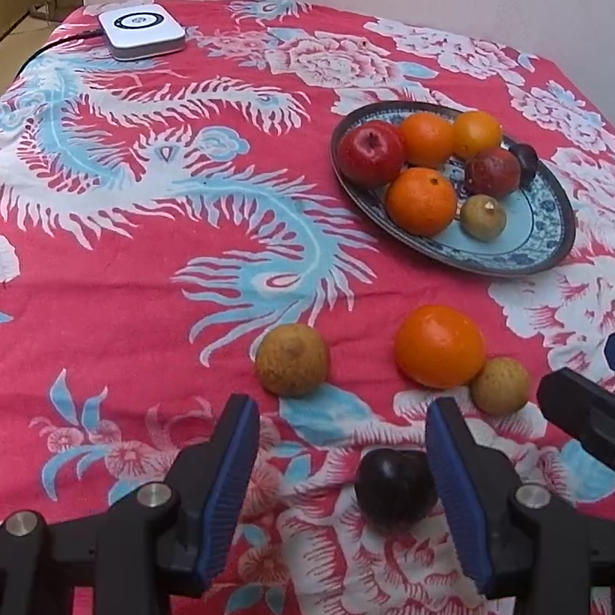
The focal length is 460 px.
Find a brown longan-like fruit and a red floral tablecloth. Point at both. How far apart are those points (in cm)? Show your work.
Brown longan-like fruit: pixel (293, 360), depth: about 15.0 cm
Red floral tablecloth: pixel (74, 257), depth: about 17.8 cm
Offset across the image: about 10.8 cm
Depth offset = 17.8 - 15.0 = 2.8 cm
Total distance = sqrt(offset across the image^2 + depth offset^2) = sqrt(10.8^2 + 2.8^2) = 11.2 cm
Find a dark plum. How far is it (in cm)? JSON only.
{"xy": [394, 486], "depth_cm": 12.7}
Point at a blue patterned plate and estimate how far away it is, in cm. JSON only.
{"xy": [538, 257], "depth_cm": 22.5}
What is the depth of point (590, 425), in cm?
11.3
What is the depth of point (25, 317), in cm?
15.6
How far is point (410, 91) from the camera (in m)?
0.33
